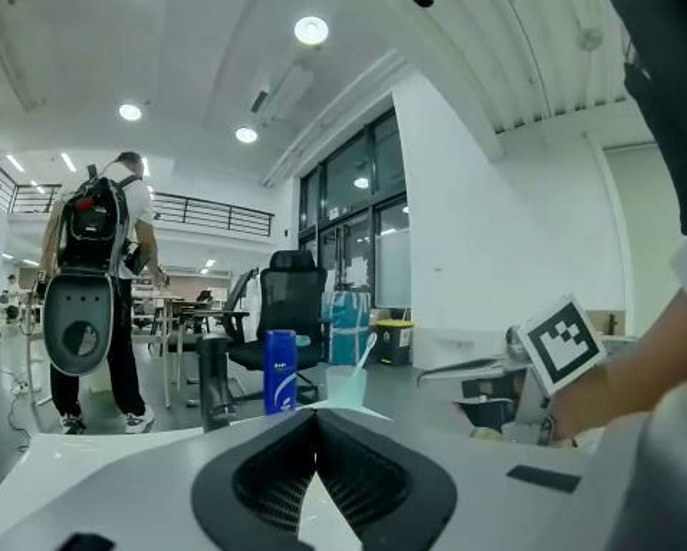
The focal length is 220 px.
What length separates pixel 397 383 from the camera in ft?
6.221

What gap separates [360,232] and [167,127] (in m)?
5.391

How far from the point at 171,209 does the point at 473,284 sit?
6.363m

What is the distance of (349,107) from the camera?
3906 mm

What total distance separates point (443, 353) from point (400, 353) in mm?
514

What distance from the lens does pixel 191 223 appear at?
459.4 cm

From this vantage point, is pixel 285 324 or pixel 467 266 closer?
pixel 285 324

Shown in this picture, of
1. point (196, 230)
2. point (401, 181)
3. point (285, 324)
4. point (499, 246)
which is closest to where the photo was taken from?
point (285, 324)

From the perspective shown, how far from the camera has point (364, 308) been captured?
7.938ft

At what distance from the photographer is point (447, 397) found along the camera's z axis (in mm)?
200

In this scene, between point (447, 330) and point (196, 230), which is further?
point (196, 230)

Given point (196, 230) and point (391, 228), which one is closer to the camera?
point (391, 228)

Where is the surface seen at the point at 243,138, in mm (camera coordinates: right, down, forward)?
(-2212, -3282, 4400)

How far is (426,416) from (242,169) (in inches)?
275.03

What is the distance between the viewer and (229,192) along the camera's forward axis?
5.443 metres

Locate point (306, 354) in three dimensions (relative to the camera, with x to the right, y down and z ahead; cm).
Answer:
(-18.5, 41.1, 106.4)

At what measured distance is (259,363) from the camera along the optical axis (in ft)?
3.120

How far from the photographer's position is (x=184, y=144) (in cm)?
435.6

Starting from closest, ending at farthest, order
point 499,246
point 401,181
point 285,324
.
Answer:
point 285,324 < point 499,246 < point 401,181

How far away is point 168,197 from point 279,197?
3.038 meters

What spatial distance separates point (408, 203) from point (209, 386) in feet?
10.339

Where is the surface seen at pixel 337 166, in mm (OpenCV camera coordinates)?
(-102, -2545, 4872)

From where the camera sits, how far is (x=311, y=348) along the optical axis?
118.9 cm
